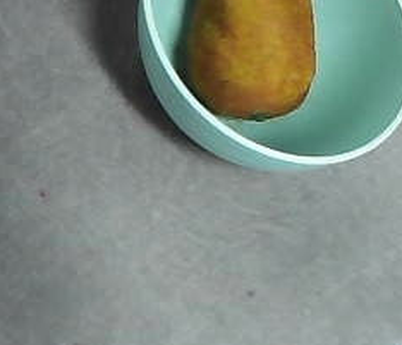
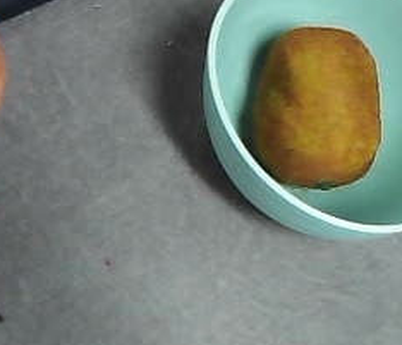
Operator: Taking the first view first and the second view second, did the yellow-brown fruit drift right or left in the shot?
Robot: Right
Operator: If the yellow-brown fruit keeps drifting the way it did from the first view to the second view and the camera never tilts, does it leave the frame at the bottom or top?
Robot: Bottom
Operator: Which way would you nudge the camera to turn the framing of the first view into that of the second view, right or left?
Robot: Left
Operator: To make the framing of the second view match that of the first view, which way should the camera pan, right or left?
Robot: Right
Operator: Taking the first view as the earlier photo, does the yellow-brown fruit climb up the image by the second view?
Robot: No
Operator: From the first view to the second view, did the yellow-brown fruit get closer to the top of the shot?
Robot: No
